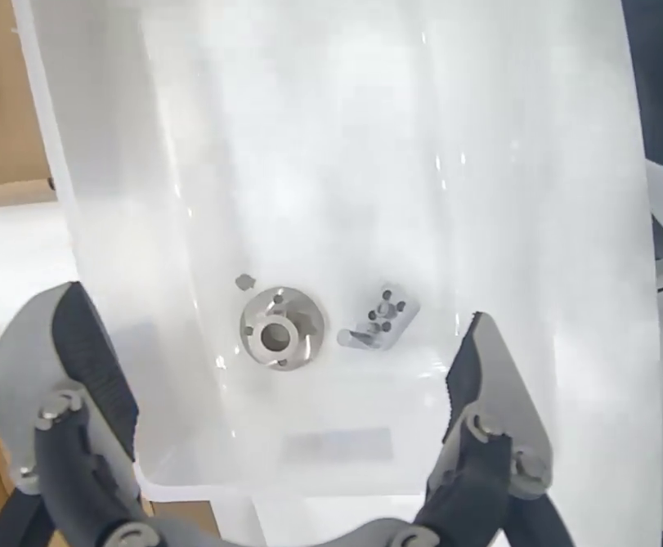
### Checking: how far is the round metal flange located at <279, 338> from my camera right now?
9.7 inches

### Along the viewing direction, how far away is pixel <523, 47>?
9.0 inches

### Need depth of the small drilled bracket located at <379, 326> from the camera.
9.9 inches

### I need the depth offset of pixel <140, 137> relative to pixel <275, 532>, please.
-1.8 inches

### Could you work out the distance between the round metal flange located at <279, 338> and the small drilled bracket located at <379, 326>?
2.5 inches

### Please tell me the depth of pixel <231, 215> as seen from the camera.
9.7 inches

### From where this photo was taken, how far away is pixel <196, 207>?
9.6 inches

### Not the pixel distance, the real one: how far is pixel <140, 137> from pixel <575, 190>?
10.0 inches

